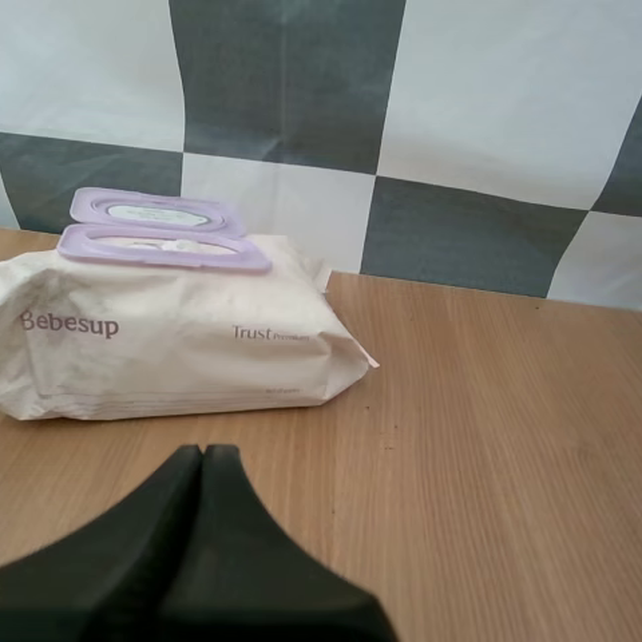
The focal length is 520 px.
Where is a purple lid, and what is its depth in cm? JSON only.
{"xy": [99, 206], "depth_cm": 32.9}
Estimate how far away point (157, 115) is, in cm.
40.9
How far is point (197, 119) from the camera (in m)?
0.41
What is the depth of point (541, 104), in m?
0.34
